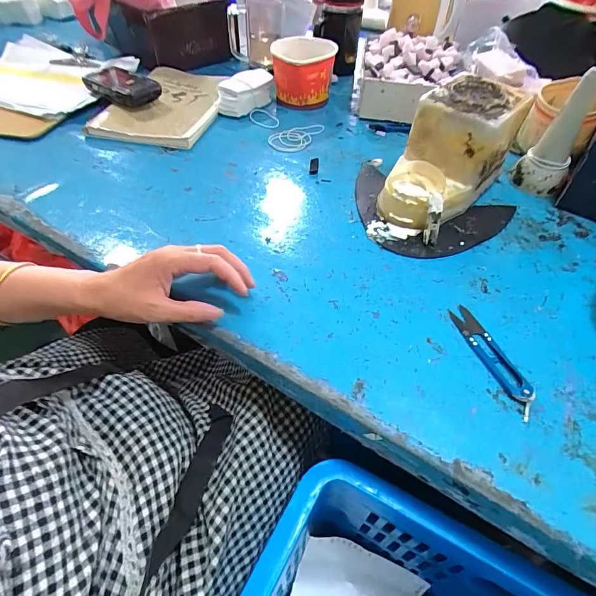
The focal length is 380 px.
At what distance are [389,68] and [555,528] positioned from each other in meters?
0.704

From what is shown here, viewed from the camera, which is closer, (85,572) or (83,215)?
(85,572)

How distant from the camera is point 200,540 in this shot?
0.334 meters

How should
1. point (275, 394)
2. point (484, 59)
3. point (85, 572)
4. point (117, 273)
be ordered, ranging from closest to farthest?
point (85, 572) < point (117, 273) < point (275, 394) < point (484, 59)

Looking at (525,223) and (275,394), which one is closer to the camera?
(275,394)

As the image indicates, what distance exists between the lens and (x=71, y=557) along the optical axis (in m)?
0.255

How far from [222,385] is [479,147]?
1.316ft

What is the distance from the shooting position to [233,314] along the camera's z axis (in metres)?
0.379

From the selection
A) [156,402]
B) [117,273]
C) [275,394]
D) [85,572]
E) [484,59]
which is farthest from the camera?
[484,59]

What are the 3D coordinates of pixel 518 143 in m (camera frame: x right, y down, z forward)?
(0.342, -0.239, 0.586)

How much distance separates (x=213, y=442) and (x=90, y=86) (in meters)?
0.652

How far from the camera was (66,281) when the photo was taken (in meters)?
0.342

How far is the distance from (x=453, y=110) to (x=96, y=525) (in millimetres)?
525

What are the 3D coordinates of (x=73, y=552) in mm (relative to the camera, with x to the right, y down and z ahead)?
(-153, 174, 258)

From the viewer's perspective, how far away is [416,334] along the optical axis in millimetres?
368

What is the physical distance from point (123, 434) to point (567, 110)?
61.4cm

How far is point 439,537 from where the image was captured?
0.339m

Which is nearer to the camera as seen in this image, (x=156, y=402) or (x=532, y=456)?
(x=532, y=456)

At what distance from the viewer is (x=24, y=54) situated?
31.32 inches

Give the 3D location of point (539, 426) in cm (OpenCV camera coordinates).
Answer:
(19.8, 10.5, 31.0)

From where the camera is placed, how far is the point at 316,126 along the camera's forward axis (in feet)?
2.118

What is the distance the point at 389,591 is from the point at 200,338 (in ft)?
1.279

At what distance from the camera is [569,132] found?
1.561ft
